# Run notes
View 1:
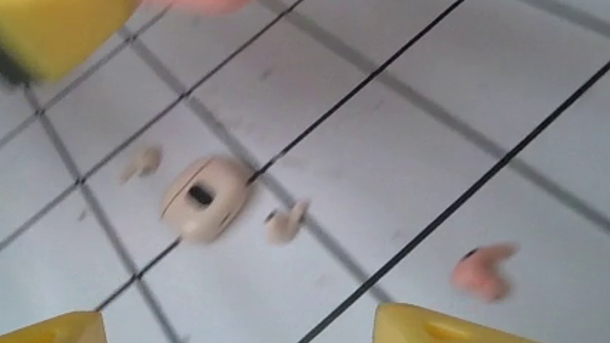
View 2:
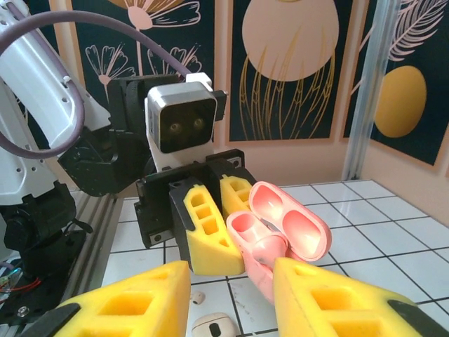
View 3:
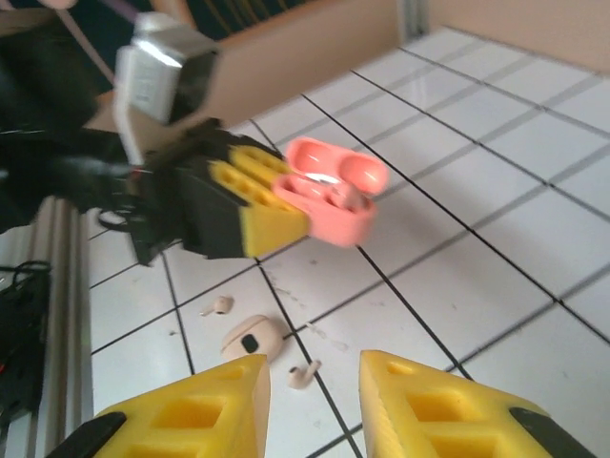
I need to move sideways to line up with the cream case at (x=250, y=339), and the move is 2 inches to the left.
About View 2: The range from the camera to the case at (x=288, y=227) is 6 inches.
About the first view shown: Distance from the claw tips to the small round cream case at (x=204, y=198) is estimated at 10 inches.
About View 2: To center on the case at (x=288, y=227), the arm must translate right.
